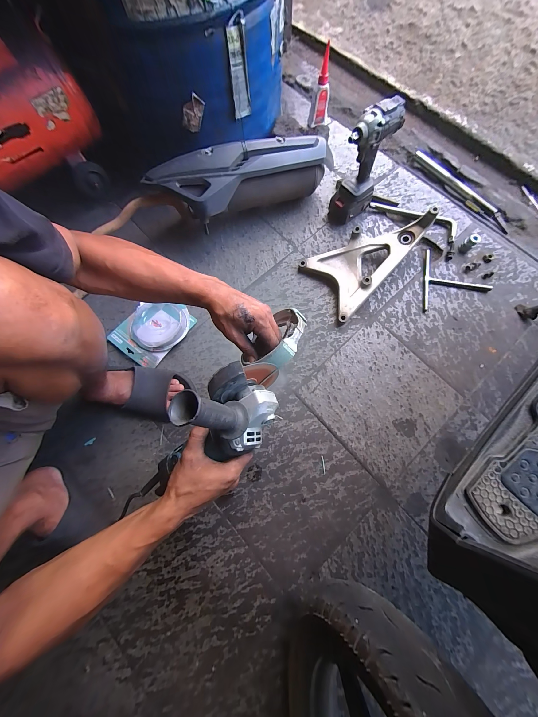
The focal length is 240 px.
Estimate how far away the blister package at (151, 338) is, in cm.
62.7
